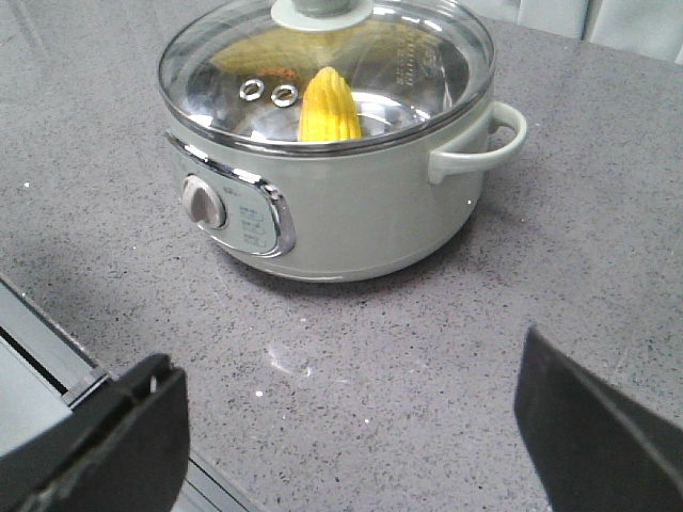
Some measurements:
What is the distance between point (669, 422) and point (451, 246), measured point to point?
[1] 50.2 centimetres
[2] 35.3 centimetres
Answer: 2
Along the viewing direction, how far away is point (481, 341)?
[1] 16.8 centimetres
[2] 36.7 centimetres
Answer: 2
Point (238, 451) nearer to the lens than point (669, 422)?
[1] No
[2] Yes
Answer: 1
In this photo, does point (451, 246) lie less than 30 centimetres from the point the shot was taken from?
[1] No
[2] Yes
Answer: 1
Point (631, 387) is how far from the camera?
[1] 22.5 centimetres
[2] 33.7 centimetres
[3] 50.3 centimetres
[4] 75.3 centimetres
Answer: 2
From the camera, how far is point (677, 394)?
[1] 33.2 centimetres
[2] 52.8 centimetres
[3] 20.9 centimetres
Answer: 1
